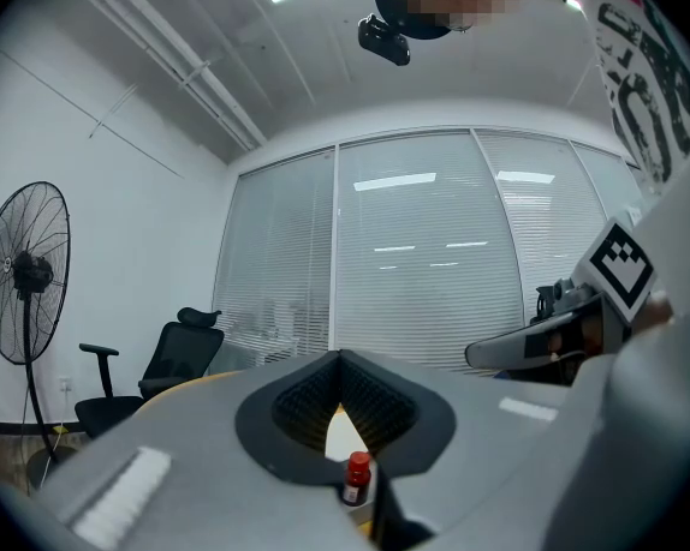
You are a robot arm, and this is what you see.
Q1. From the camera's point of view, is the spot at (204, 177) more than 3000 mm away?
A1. no

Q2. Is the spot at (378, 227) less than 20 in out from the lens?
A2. no

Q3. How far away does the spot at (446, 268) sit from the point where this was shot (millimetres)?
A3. Roughly 955 mm from the viewpoint.

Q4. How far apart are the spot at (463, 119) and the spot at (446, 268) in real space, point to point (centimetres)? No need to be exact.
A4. It comes to 135 cm.

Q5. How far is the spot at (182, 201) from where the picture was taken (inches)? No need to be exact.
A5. It's roughly 47 in from the lens.

